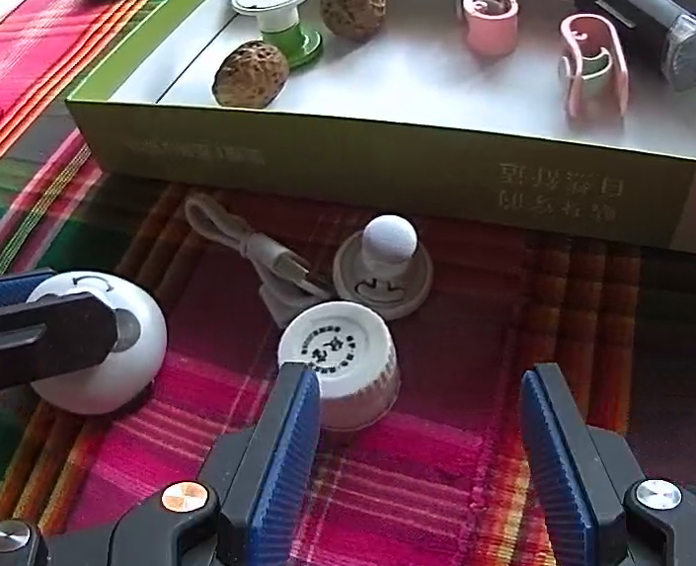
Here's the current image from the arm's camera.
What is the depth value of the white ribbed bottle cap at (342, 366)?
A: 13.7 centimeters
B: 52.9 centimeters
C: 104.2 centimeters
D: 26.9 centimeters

A

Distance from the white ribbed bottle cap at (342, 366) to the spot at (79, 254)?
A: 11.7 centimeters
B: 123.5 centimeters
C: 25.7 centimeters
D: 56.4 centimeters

A

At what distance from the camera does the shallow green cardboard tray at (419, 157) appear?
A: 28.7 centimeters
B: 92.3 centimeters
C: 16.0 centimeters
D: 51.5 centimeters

C

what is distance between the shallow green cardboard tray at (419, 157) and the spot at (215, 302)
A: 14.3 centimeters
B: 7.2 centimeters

B

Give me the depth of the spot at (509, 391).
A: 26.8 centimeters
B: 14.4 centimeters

B

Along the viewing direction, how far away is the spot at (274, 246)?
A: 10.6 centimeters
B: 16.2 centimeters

B

